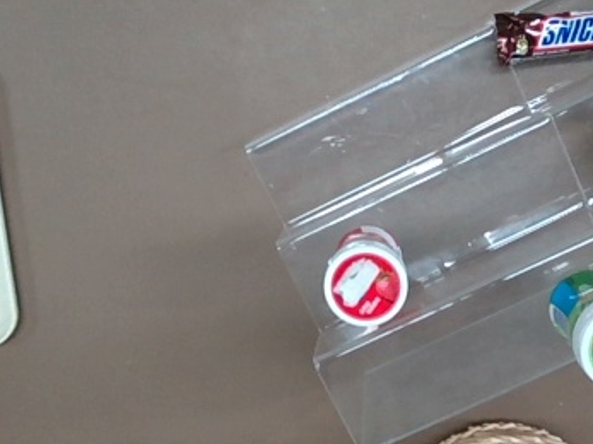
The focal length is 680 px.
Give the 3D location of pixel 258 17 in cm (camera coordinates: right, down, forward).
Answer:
(-3.0, -16.5, 55.4)

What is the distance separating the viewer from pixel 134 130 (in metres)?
0.584

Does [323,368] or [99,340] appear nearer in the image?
[323,368]

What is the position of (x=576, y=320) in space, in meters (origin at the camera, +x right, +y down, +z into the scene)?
(0.153, 0.054, 0.355)

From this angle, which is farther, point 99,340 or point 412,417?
point 99,340

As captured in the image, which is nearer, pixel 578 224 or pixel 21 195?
pixel 578 224

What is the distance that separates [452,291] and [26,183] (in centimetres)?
36.8

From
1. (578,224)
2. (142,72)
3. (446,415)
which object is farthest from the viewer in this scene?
(142,72)

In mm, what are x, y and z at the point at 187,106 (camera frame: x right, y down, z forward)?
(-89, -95, 574)

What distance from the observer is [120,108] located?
22.94 inches

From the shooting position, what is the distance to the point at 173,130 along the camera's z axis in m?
0.580

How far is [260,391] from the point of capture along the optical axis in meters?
0.613

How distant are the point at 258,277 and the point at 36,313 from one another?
0.648ft

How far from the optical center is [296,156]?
567 millimetres

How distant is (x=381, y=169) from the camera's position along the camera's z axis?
1.832ft

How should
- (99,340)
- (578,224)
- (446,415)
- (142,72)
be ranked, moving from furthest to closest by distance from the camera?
(99,340) → (142,72) → (578,224) → (446,415)

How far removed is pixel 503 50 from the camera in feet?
1.618

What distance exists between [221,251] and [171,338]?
9.2 centimetres

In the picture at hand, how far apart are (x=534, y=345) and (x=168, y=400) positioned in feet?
1.070

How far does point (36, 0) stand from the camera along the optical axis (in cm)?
57.7

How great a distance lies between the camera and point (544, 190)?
547mm

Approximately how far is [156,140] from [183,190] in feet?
0.152

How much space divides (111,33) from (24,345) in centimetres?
28.4
